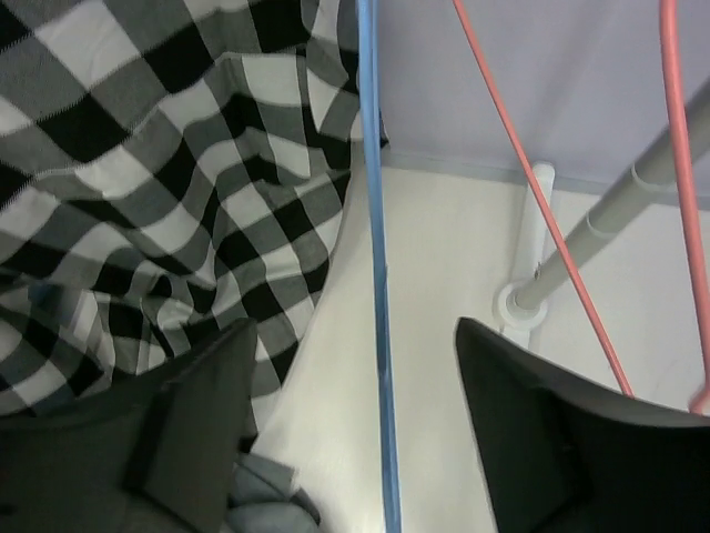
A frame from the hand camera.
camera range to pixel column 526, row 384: 0.09 m
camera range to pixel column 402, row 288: 0.53 m
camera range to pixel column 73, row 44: 0.24 m
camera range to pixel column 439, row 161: 0.58 m
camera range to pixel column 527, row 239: 0.52 m
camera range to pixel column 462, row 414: 0.48 m
